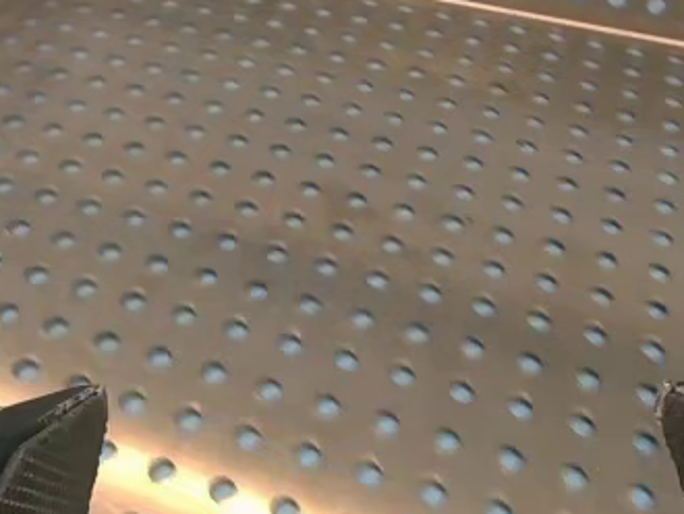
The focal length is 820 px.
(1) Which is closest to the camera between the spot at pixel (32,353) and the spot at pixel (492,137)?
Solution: spot at pixel (32,353)
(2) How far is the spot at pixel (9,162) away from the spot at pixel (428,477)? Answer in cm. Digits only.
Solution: 18.8
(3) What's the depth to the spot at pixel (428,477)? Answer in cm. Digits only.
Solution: 21.7
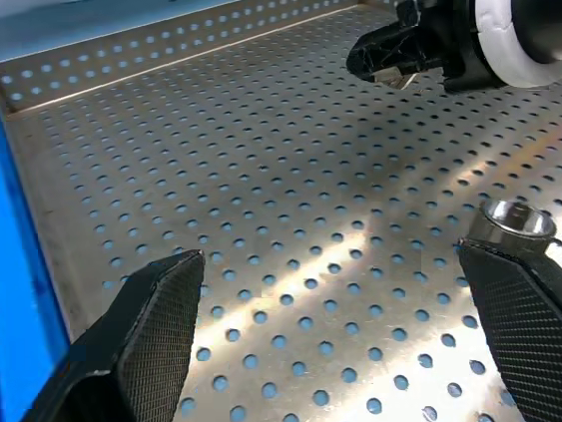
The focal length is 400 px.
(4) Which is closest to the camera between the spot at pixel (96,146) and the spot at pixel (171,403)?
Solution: spot at pixel (171,403)
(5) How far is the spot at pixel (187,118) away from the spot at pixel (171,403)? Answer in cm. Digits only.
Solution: 31.5
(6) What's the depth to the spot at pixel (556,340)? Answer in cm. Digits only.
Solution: 6.5
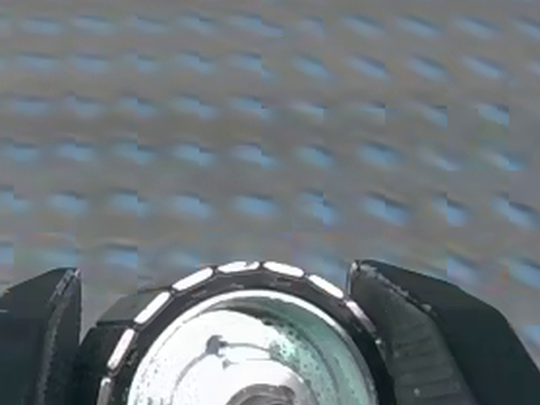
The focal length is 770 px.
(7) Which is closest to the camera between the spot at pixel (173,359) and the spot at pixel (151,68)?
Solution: spot at pixel (173,359)
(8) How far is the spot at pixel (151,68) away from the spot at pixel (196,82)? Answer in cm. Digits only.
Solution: 1.5
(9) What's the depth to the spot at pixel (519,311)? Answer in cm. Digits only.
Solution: 21.0
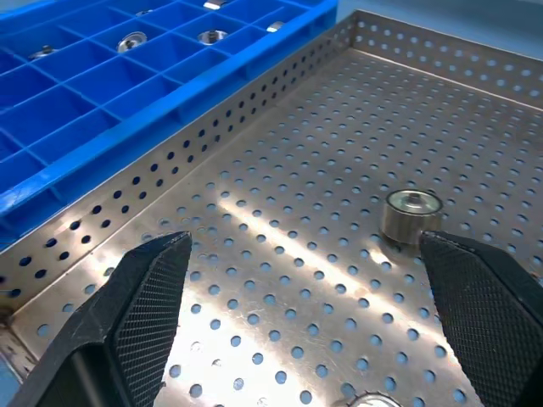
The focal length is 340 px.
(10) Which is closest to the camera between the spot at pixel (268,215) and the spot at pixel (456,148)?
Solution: spot at pixel (268,215)
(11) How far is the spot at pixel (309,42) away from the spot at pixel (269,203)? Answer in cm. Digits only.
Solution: 19.2
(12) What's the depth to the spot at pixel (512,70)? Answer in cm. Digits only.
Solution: 33.2
